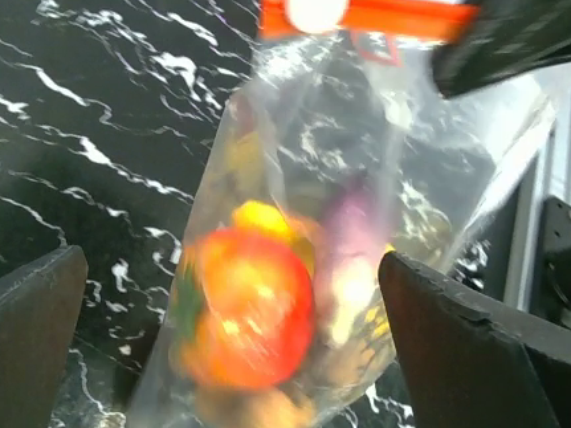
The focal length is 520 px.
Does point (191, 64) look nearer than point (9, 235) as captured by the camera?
No

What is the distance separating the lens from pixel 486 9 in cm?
13.9

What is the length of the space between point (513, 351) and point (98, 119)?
0.388 meters

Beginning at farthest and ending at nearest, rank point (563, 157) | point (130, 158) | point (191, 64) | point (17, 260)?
point (563, 157) > point (191, 64) > point (130, 158) > point (17, 260)

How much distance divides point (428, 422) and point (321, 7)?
4.08 inches

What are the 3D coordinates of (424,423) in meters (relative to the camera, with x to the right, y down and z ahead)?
(0.031, 0.047, 0.120)

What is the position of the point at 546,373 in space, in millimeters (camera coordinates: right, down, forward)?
(36, 22, 75)

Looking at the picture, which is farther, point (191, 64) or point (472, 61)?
point (191, 64)

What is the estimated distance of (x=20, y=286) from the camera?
10.4cm

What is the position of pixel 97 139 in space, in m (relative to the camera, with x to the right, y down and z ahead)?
(-0.151, -0.059, 0.401)

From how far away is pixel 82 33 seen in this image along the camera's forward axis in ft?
1.439

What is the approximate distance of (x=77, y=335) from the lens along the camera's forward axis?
334 millimetres

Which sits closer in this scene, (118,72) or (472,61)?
(472,61)

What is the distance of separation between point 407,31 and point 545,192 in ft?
1.694

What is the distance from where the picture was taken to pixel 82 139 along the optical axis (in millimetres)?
396

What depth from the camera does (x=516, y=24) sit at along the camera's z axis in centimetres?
13.8

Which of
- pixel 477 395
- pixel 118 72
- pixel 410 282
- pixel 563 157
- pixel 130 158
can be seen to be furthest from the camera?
pixel 563 157

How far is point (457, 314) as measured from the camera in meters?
0.102

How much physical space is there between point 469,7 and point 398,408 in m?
0.340

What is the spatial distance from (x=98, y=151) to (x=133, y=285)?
4.44 inches

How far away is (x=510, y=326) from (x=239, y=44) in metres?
0.464

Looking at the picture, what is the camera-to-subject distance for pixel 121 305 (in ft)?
1.164

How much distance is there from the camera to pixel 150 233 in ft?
1.267
